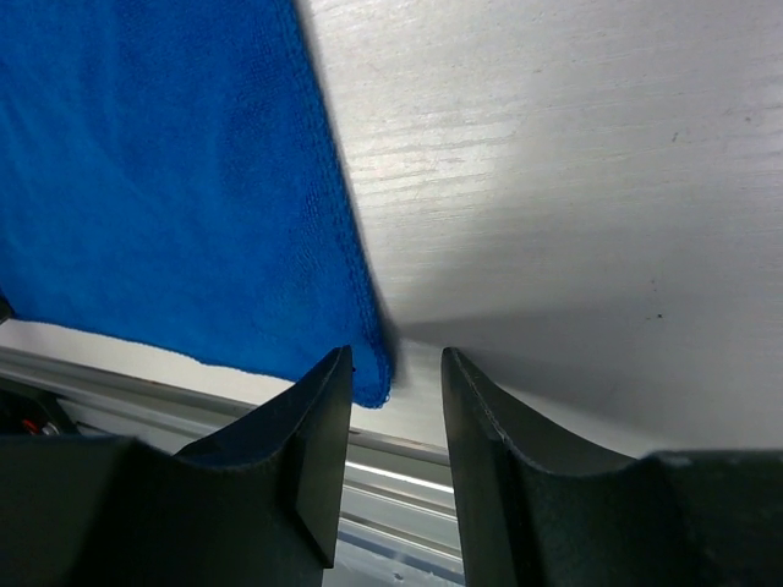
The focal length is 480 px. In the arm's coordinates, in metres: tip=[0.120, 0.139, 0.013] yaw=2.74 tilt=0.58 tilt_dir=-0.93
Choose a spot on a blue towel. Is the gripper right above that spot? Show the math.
Blue towel: at (175, 208)
Where the gripper would land: (409, 343)
Offset right in the image ~ -0.097 m
Offset up in the image ~ 0.027 m
Image right, in the arm's axes = (cos(yaw), sin(yaw)) = (cos(2.74), sin(2.74)) = (-0.920, 0.391)
Image up, in the arm's axes = (-sin(yaw), cos(yaw)) = (-0.391, -0.920)
Move = offset right * image right + offset up * image up = -0.097 * (-0.920, 0.391) + 0.027 * (-0.391, -0.920) = (0.079, -0.063) m
Goal = tip + move = (0.120, 0.139) + (0.079, -0.063) = (0.199, 0.076) m
Distance to move = sqrt(0.079**2 + (-0.063)**2) = 0.101 m
Lined up (within 0.02 m)? 0.101 >= 0.02, so no
